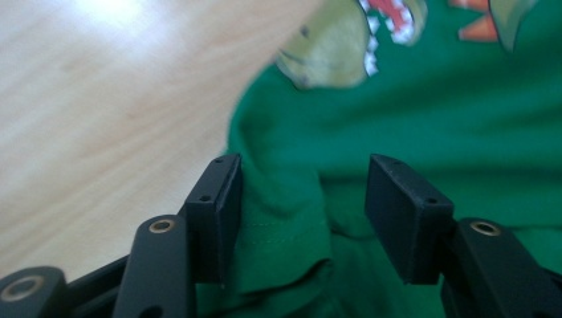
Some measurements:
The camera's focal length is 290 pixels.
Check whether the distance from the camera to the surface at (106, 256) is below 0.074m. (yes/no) No
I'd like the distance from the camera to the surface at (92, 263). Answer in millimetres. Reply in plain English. The surface at (92, 263) lies at roughly 133mm from the camera.
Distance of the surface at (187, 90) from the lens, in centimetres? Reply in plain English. The camera is separated from the surface at (187, 90) by 15.7cm.
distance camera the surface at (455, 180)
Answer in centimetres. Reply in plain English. From where the picture was taken, the surface at (455, 180) is about 13.5cm away.
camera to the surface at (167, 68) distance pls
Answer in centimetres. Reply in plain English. The depth of the surface at (167, 68) is 16.2cm.
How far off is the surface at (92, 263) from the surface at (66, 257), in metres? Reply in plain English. The Euclidean distance from the surface at (66, 257) to the surface at (92, 263) measures 0.013m.
